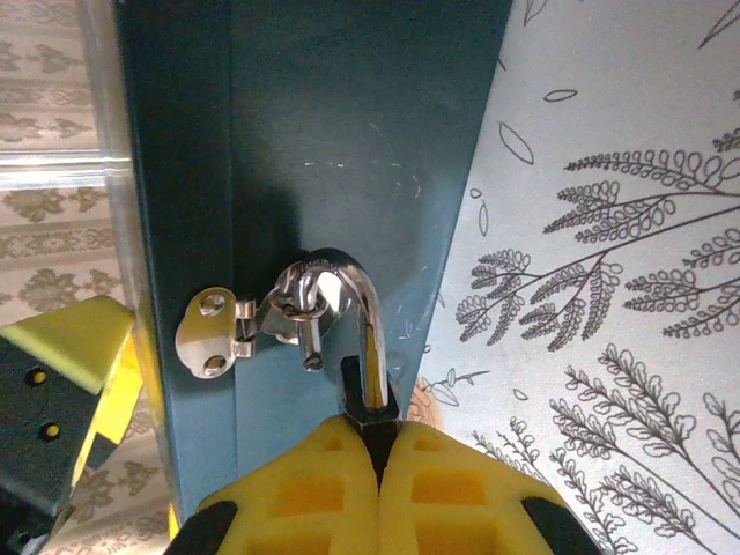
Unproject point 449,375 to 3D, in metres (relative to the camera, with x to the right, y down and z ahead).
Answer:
(0.022, 0.029, 0.132)

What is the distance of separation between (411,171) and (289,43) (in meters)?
0.038

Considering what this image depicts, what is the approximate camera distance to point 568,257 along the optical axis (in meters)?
0.092

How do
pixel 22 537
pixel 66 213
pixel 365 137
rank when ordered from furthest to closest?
pixel 66 213 → pixel 22 537 → pixel 365 137

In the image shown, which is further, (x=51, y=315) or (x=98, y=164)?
(x=98, y=164)

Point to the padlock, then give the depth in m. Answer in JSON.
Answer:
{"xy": [368, 330], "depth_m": 0.085}

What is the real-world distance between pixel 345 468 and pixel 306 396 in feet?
0.156

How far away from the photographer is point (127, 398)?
0.835ft

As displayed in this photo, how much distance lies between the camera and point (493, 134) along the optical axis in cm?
10.4

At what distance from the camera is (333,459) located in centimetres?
7.5

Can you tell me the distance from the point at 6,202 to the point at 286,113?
2.511ft

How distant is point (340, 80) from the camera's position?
0.259 feet

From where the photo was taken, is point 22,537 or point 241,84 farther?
point 22,537

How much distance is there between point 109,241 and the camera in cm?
68.9

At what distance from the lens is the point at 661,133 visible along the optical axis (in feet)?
0.241

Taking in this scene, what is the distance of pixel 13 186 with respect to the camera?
642mm

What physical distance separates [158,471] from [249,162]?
70.8cm

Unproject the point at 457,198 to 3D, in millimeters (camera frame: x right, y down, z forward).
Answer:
(21, -20, 114)

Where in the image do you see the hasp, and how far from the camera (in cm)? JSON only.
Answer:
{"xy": [220, 332], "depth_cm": 9.1}
